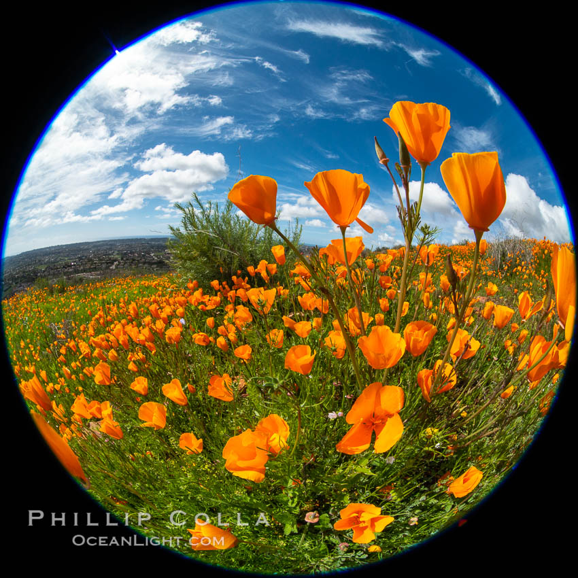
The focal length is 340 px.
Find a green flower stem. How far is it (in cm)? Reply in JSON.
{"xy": [330, 304], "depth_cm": 20.8}
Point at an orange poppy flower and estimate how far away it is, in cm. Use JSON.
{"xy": [564, 287], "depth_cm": 18.0}
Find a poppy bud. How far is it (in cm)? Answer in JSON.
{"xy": [403, 153], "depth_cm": 20.7}
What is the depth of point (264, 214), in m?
0.204
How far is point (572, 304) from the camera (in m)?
0.183
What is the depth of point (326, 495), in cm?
31.0
